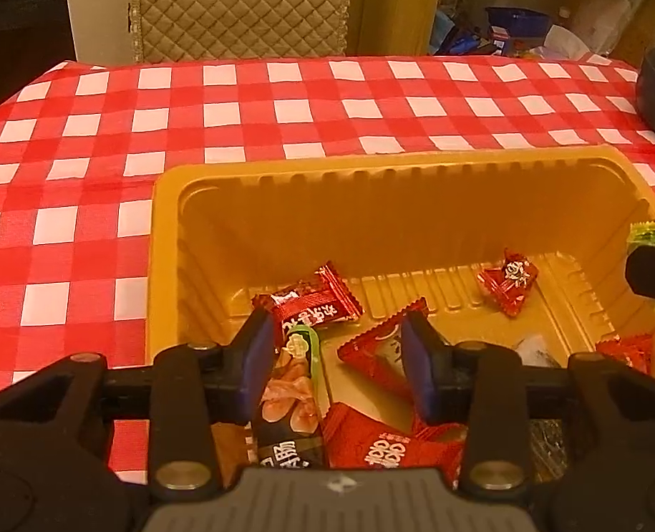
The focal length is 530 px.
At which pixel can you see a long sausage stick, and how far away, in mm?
(292, 399), 214 mm

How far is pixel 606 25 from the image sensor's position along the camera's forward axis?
1058mm

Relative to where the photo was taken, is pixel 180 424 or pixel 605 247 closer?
pixel 180 424

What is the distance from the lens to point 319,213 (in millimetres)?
273

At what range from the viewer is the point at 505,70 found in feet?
1.57

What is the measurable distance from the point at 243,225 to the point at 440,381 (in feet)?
0.61

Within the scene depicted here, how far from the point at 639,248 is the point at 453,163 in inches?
4.65

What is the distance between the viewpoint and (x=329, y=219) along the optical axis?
0.28 metres

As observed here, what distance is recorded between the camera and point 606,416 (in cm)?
7.3

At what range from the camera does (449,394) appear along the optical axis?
0.10 metres

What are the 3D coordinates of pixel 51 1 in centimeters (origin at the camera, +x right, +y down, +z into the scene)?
(-137.6, -124.9, 213.6)

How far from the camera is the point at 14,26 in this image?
78.11 inches

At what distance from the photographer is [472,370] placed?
10.2cm

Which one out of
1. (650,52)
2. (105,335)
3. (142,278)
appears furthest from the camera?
(650,52)

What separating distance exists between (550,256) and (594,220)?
37mm

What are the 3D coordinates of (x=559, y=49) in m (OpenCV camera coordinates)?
(0.510, -0.462, 1.020)

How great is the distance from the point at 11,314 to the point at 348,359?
18.4 cm

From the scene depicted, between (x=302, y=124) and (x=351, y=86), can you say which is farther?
(x=351, y=86)
